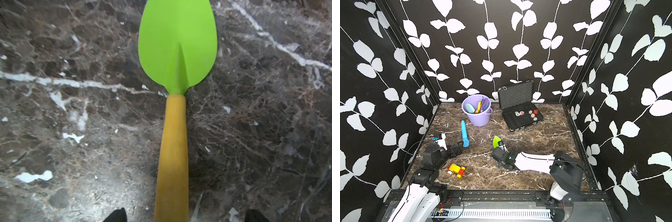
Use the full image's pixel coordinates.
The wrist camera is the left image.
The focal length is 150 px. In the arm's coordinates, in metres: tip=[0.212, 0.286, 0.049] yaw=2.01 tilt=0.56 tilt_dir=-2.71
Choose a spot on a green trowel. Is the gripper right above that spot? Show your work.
Green trowel: pixel (177, 43)
Spot straight below the gripper: (184, 210)
Error right in the picture ≈ -0.008 m
Error up in the picture ≈ 0.127 m
Picture right, in the arm's axes = (cos(yaw), sin(yaw)) = (cos(2.01), sin(2.01)) = (-0.425, 0.905)
Picture up, in the arm's axes = (-sin(yaw), cos(yaw)) = (-0.905, -0.425)
Move = error right * picture right + error up * picture up = -0.008 * (-0.425, 0.905) + 0.127 * (-0.905, -0.425) = (-0.112, -0.061) m
Target = tip + move = (0.212, 0.286) + (-0.112, -0.061) = (0.100, 0.225) m
Length of the move = sqrt((-0.112)^2 + (-0.061)^2) = 0.128 m
Lined up (within 0.02 m)? 0.128 >= 0.02, so no
